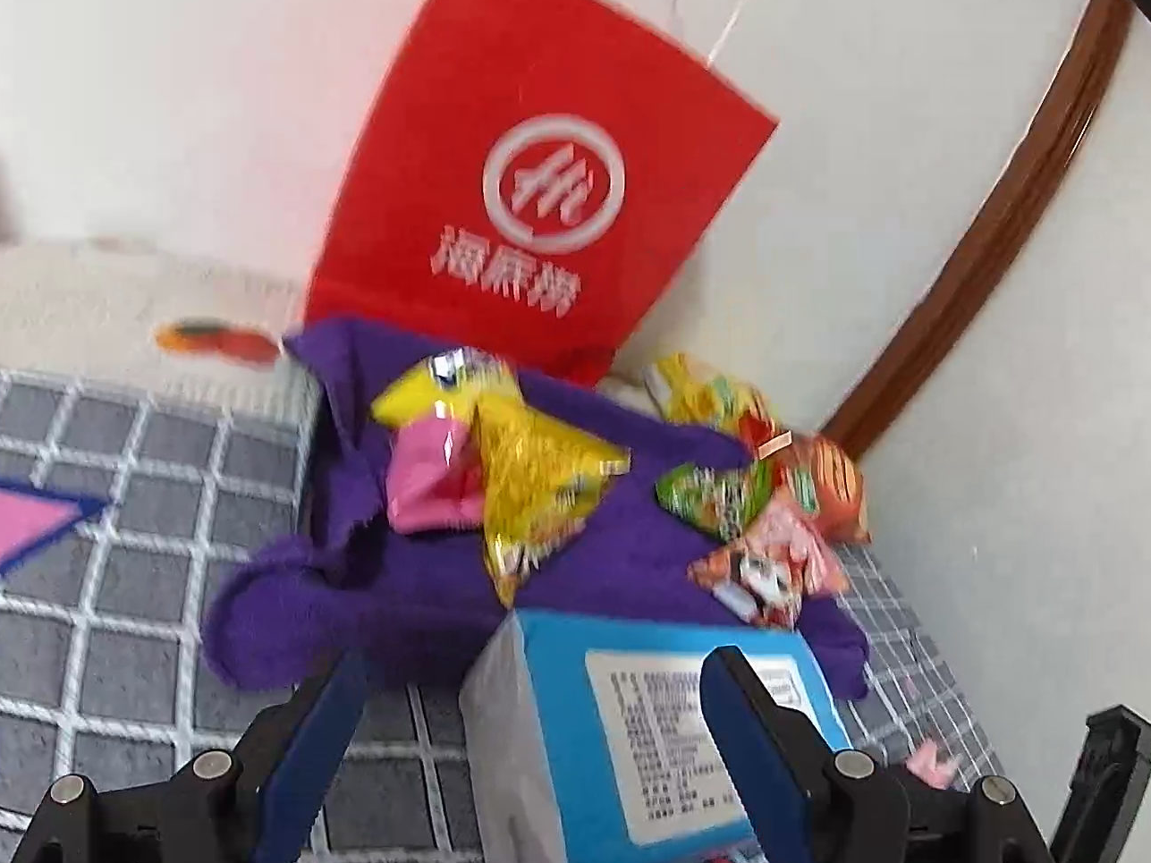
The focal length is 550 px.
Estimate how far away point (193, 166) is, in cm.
28.8
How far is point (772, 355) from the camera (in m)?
0.591
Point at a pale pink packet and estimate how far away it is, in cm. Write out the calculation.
Pixel: (435, 471)
Opposite edges: (429, 416), (437, 528)
Span in pixels = √((437 - 429)² + (528 - 416)²) = 112 px
Real span ≈ 5.0 cm
Depth = focal length × real span / span in pixels = 550 × 5.0 / 112 = 24.6 cm
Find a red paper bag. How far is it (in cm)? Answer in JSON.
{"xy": [544, 156], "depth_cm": 26.4}
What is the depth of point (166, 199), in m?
0.298
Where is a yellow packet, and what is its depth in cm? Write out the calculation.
Pixel: (440, 386)
Opposite edges: (376, 419), (508, 366)
Span in pixels = √((508 - 376)² + (419 - 366)²) = 142 px
Real span ≈ 6.8 cm
Depth = focal length × real span / span in pixels = 550 × 6.8 / 142 = 26.3 cm
